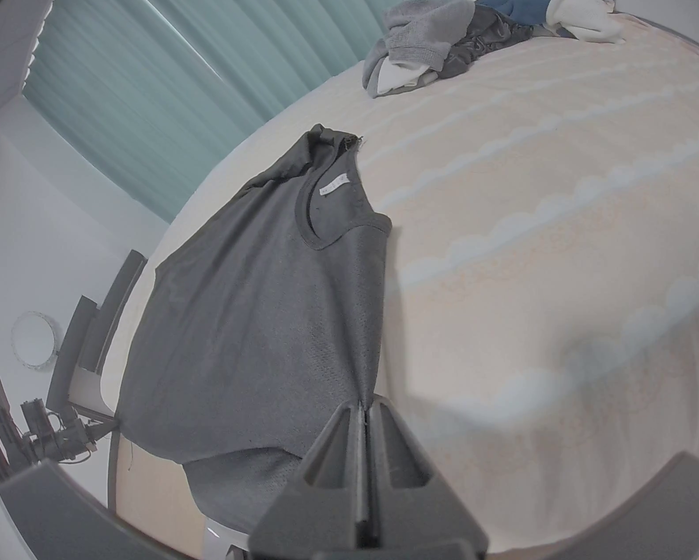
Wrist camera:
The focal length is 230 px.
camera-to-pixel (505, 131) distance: 6 in
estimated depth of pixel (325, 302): 5 in
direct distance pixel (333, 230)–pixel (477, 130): 6 in
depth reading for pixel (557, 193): 4 in
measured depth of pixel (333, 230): 7 in
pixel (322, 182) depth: 9 in
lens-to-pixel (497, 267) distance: 4 in
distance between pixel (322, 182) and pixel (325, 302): 6 in
